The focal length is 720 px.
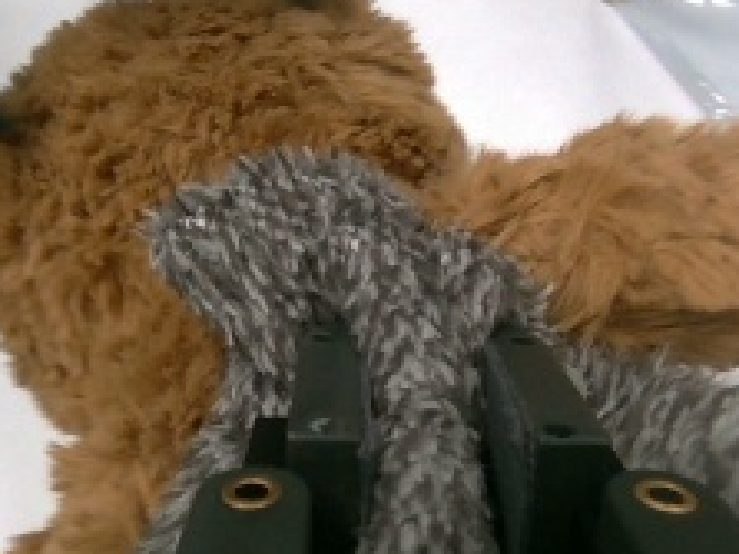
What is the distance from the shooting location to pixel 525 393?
0.08 meters

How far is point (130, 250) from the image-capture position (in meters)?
0.16

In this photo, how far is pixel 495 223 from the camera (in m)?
0.13

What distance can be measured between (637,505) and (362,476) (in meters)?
0.03

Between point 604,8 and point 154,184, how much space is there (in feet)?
0.81

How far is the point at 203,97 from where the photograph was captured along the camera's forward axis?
17.0cm

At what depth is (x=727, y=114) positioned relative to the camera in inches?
11.42

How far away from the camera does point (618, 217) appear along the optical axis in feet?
0.41

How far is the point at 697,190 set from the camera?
124mm

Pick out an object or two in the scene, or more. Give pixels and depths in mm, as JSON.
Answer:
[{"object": "fuzzy grey knitted garment", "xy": [422, 476], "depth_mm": 77}]

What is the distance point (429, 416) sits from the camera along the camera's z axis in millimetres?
84

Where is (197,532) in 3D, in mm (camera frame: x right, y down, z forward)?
(-15, 22, 61)

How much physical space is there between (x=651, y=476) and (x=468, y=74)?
0.26 meters

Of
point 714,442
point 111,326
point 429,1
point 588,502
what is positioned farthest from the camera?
point 429,1

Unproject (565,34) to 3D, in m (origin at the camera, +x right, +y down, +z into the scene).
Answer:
(0.084, -0.104, 0.321)

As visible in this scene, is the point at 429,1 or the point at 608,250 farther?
the point at 429,1

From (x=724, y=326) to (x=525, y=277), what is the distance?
3.7 cm
